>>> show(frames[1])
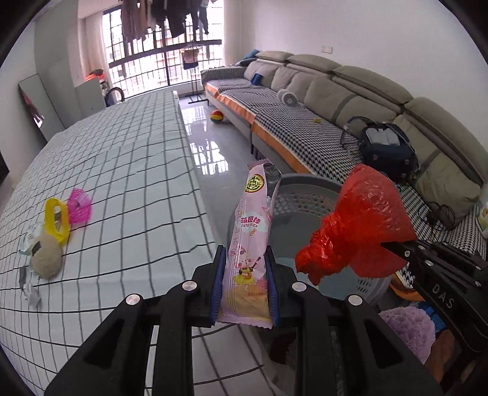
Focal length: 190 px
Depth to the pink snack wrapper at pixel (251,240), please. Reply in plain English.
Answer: That's 4.3 in.
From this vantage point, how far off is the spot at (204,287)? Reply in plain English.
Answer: The camera is 3.1 in from the spot at (204,287).
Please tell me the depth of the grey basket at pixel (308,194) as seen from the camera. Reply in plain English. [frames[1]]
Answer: 13.9 in.
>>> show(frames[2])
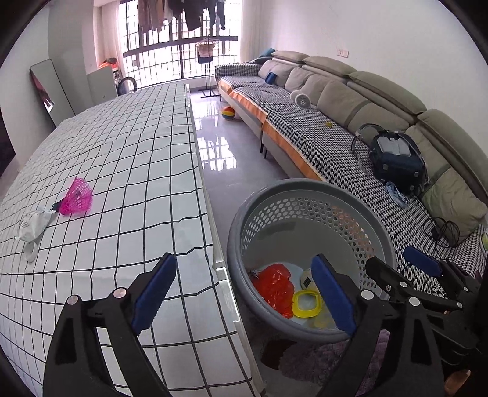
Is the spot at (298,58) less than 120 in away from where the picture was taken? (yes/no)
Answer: yes
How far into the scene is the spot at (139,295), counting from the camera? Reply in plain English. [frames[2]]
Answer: 2.6 in or so.
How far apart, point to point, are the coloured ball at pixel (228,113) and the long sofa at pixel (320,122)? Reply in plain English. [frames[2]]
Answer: Just about 50.5 in.
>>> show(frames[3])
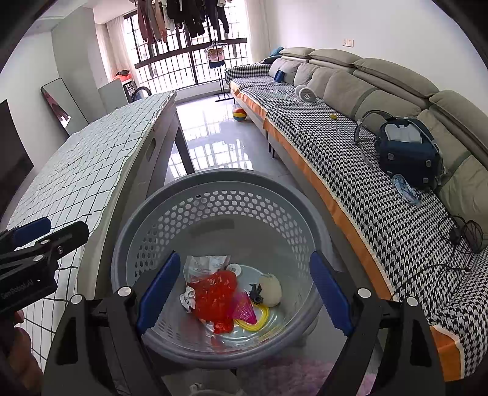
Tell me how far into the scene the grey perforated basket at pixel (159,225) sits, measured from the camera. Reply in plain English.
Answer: The grey perforated basket at pixel (159,225) sits about 10.8 in away.
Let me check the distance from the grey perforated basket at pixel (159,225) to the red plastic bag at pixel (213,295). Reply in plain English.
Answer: ~6.7 in
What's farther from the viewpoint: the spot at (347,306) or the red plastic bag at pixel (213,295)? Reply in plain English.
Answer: The red plastic bag at pixel (213,295), I'd say.
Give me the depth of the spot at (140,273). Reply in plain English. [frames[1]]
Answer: Roughly 7.0 in from the viewpoint.
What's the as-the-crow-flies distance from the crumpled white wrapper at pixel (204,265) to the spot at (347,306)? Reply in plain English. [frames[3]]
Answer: My estimate is 13.5 in.
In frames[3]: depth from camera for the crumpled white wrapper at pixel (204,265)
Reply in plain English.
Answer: It's 14.6 in away.
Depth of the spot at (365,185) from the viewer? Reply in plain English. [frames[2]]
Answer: About 28.2 in from the camera.
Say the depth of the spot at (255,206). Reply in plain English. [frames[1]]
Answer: Roughly 4.9 in.
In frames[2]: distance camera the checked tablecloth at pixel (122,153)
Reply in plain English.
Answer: Somewhere near 12.8 in.
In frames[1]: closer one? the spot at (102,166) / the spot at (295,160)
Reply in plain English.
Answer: The spot at (102,166), by the look of it.
